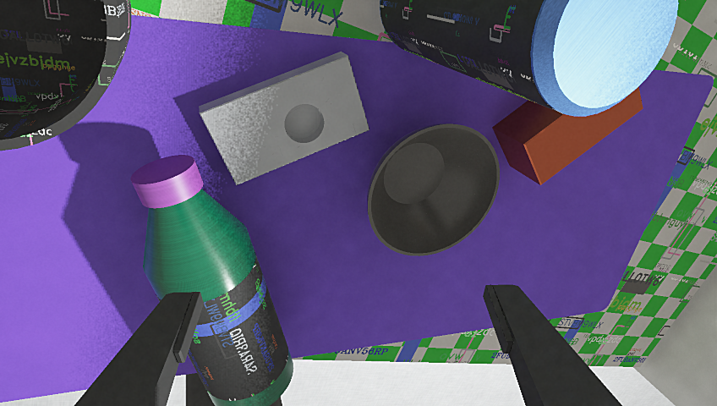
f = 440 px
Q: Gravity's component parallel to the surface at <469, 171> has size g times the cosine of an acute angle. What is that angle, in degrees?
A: 36
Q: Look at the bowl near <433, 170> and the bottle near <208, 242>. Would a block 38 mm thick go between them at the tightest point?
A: Yes
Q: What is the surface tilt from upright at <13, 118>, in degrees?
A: 2
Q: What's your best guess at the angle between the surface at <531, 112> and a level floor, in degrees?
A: 90
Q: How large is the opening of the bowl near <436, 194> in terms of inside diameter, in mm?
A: 83
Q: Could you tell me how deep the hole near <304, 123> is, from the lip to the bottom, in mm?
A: 8
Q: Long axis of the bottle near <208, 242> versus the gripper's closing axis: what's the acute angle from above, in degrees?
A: 81
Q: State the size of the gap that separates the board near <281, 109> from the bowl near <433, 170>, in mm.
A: 15
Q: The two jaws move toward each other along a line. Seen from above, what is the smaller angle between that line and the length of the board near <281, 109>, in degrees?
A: 17
